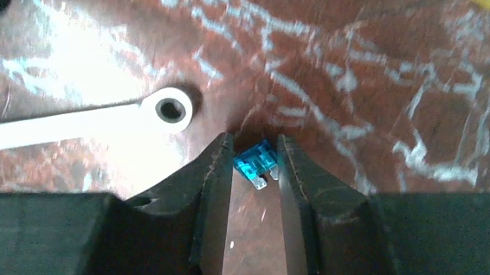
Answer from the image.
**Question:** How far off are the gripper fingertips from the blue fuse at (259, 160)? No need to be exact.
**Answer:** The blue fuse at (259, 160) is 1 centimeter away.

